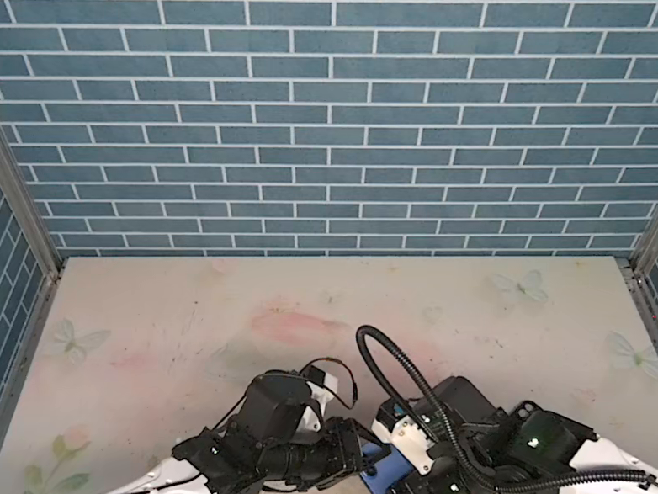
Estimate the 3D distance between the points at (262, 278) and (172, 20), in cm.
50.8
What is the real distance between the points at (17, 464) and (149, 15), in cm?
70.5
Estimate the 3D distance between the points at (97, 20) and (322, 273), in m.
0.585
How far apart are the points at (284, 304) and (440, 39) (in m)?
0.523
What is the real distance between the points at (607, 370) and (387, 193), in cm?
50.3
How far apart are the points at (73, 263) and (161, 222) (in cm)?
20.9
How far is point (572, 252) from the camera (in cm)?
127.0
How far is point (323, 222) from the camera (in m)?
1.196
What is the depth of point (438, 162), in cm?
109.2
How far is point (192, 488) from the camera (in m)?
0.573
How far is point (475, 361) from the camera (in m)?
1.096
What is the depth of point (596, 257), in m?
1.253
